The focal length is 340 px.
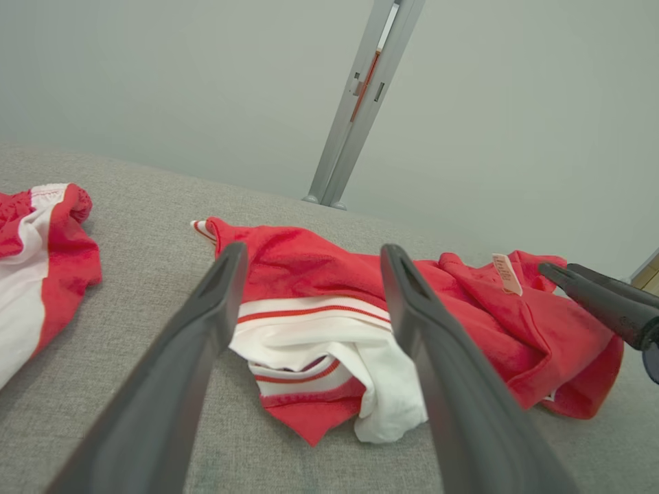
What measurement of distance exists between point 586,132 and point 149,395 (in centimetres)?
94.0

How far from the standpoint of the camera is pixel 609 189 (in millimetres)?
841

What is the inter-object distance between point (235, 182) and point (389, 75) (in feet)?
1.188

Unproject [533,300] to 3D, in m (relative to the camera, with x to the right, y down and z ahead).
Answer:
(0.144, 0.038, 0.247)

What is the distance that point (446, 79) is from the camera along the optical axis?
631 mm

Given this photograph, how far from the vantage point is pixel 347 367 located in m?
0.162

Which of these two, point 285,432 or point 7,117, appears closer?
point 285,432

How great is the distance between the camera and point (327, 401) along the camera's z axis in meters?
0.174

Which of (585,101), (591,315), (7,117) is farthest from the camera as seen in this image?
(585,101)

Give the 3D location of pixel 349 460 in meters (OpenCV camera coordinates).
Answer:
(0.011, 0.113, 0.179)

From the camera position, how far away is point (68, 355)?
0.540 ft

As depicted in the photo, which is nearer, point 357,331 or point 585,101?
point 357,331

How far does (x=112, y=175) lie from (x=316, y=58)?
1.355 feet

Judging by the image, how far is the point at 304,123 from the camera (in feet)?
2.086

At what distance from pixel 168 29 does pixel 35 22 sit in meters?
0.211

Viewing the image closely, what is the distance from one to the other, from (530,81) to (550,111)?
0.087 m

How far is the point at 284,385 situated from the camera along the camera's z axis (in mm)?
169

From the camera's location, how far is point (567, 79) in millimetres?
667

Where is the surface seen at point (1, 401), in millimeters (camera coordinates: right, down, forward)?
(-150, 71, 138)

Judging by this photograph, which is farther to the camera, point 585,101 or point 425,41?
point 585,101

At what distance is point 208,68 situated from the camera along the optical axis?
552 millimetres

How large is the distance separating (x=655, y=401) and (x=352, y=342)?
1.140 ft

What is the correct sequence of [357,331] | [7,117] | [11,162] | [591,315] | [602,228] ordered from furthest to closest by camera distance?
[602,228]
[7,117]
[11,162]
[591,315]
[357,331]
